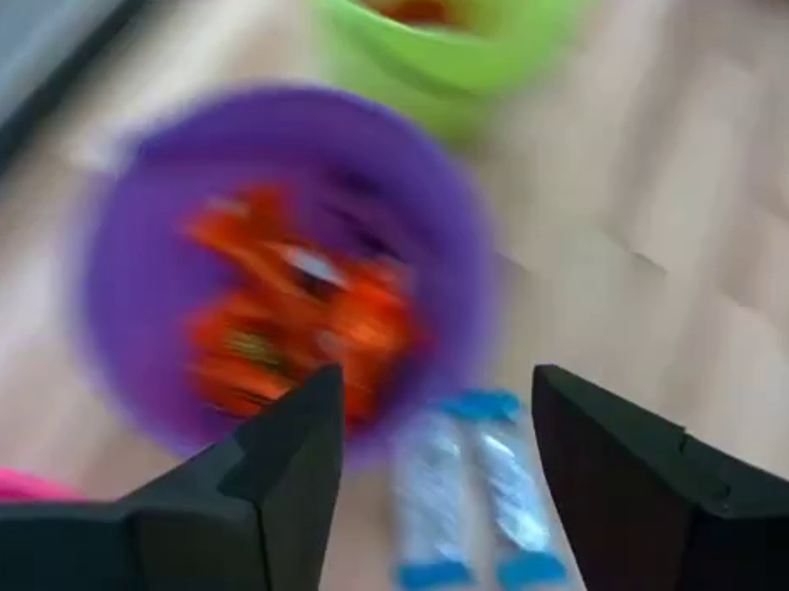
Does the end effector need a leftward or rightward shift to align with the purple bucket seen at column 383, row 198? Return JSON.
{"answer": "left"}
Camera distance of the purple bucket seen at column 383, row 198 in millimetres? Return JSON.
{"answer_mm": 254}
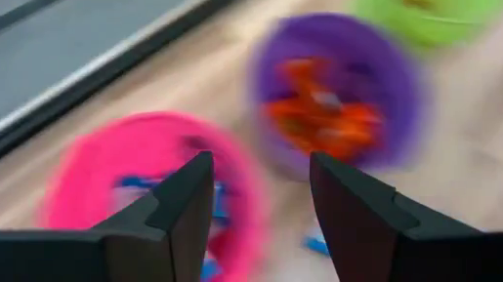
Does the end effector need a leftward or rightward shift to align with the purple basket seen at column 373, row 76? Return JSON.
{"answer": "right"}
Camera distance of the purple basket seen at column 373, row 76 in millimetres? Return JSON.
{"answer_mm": 310}
